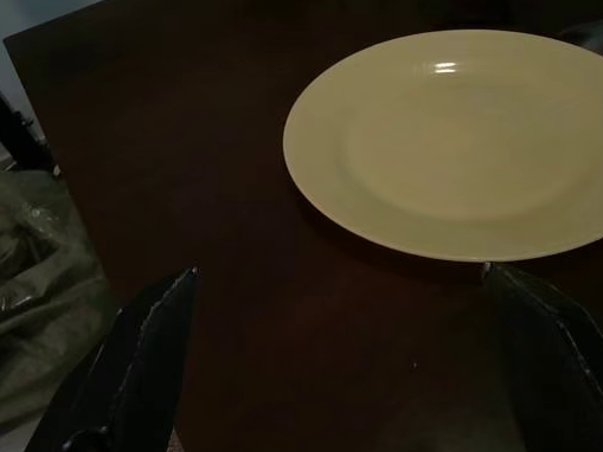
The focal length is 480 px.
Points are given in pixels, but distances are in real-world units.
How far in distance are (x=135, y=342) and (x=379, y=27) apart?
0.396 meters

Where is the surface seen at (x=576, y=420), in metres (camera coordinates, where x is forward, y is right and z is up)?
(0.074, 0.042, -0.030)

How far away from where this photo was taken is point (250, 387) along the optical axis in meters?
0.220

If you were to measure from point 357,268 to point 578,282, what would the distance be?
10.4cm

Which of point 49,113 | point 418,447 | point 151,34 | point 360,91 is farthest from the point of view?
point 151,34

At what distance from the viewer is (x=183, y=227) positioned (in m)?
0.292

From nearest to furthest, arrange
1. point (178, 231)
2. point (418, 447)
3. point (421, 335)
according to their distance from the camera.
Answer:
point (418, 447) < point (421, 335) < point (178, 231)

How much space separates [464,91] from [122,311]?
30.1 centimetres

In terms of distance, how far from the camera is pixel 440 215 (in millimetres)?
260

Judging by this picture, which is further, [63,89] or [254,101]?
[63,89]

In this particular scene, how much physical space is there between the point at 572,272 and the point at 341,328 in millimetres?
112

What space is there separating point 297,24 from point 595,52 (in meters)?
0.243

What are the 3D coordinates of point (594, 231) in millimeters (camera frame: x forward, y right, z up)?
(224, 136, -2)

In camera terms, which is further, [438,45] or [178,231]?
[438,45]

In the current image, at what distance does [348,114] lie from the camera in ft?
1.063

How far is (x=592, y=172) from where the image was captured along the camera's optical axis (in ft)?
0.848

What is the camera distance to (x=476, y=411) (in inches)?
7.76

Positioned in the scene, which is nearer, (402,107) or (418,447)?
(418,447)

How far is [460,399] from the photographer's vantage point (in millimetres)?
201

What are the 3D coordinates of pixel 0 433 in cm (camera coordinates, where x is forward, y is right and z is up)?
(64.9, -40.4, -27.9)

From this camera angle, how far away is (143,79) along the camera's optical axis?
0.417 meters

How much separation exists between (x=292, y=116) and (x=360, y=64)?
74mm

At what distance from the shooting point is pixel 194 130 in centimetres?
35.7
